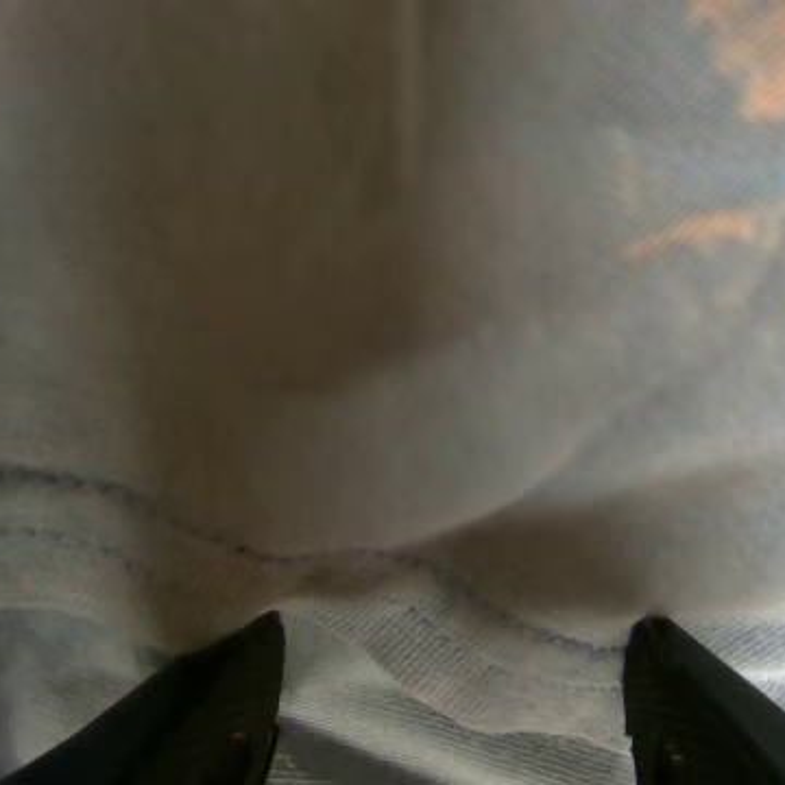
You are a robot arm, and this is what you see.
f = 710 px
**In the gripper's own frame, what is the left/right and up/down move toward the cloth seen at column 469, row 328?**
right: 3 millimetres, up: 42 millimetres

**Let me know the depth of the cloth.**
85 millimetres

